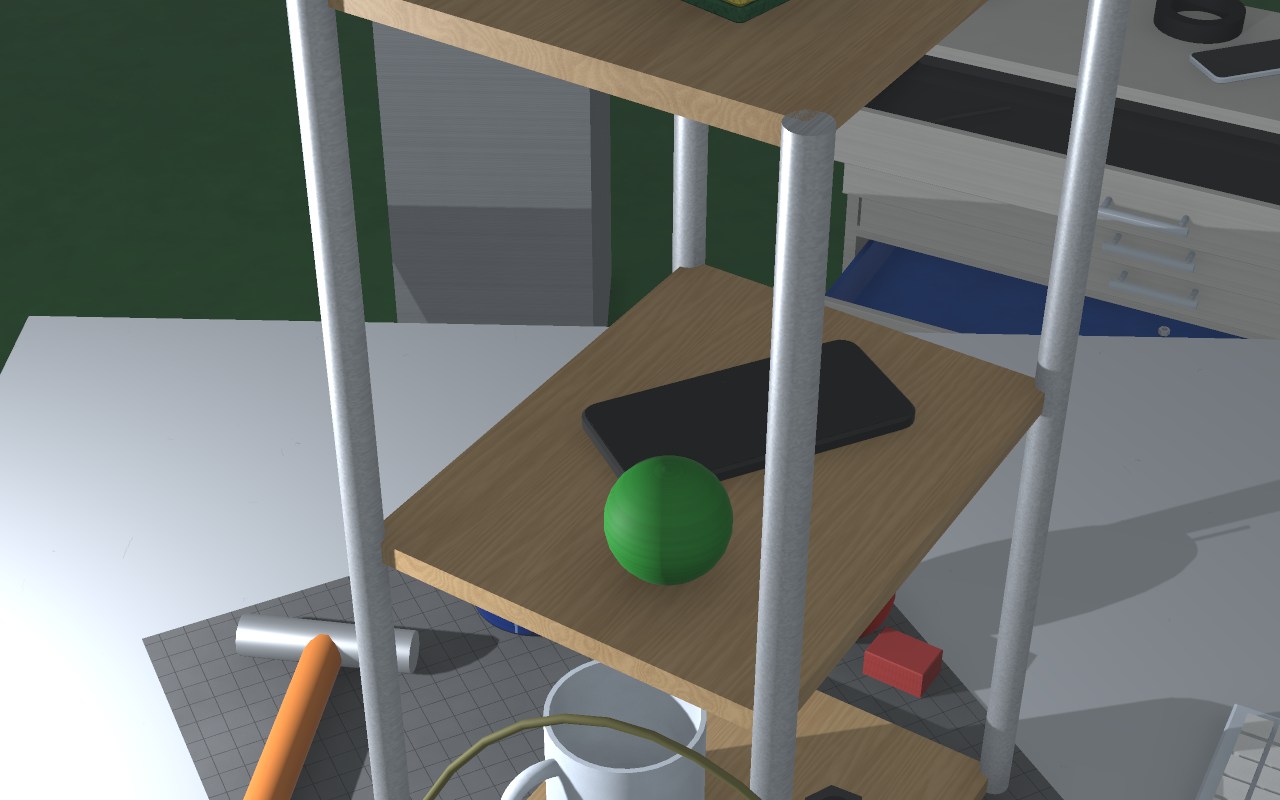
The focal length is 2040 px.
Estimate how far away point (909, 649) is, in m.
1.26
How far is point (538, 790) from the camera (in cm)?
117.3
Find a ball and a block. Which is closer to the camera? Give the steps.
Ball: pixel (668, 520), depth: about 86.5 cm
Block: pixel (902, 661), depth: about 124.9 cm
Depths: 86.5 < 124.9
Closer to the camera: ball
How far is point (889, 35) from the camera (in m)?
0.72
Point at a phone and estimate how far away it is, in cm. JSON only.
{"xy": [737, 414], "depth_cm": 98.9}
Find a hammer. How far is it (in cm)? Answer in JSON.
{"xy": [305, 687], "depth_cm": 122.2}
